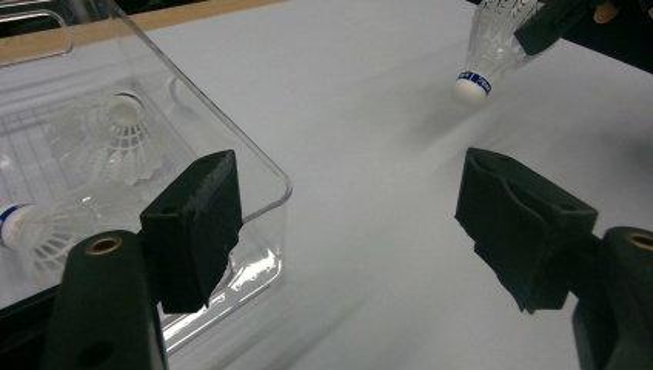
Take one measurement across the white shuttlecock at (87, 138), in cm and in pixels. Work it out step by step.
Physical span ≈ 8.3 cm
Opposite edges: (48, 138), (160, 138)
Span in pixels = 160 - 48 = 112 px
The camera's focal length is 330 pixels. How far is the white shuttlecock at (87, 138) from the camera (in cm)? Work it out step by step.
Distance = focal length × physical span / span in pixels = 330 × 8.3 / 112 = 24.5 cm
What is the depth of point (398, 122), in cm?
31.5
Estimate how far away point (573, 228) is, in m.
0.07
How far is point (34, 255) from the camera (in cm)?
18.6
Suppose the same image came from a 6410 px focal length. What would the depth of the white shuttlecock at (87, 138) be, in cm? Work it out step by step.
Distance = focal length × physical span / span in pixels = 6410 × 8.3 / 112 = 475.0 cm
